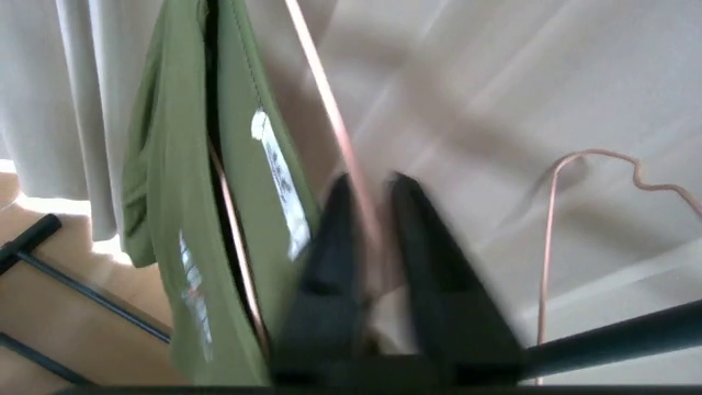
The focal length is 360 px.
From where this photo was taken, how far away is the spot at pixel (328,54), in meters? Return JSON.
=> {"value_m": 0.418}
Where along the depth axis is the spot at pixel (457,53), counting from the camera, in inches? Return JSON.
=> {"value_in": 15.0}
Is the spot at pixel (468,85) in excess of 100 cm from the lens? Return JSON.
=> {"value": false}
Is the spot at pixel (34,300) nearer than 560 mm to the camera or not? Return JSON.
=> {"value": false}
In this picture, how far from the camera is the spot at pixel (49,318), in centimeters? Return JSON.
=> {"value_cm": 78.2}
